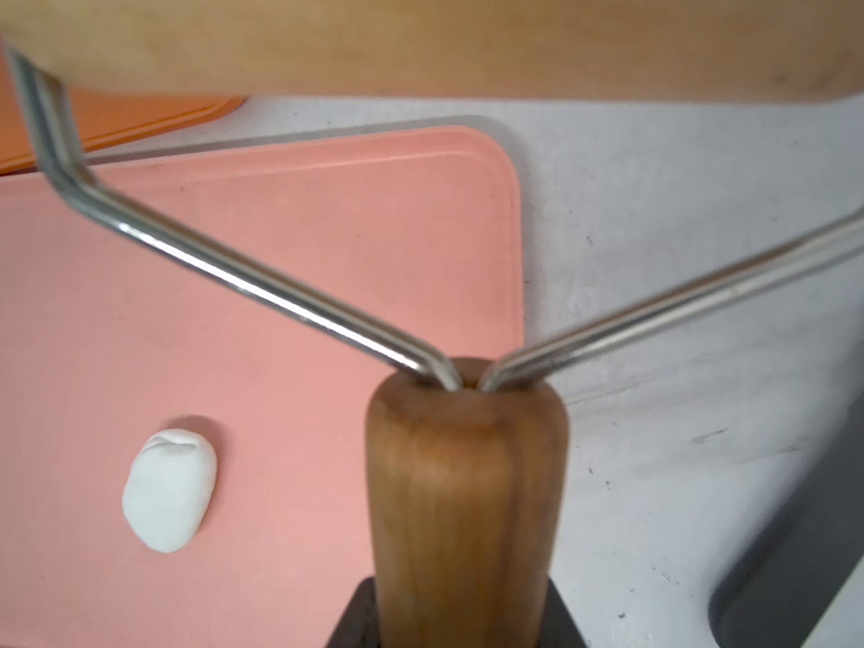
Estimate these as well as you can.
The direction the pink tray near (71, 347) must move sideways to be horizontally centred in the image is right.
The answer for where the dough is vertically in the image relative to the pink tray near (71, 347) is down.
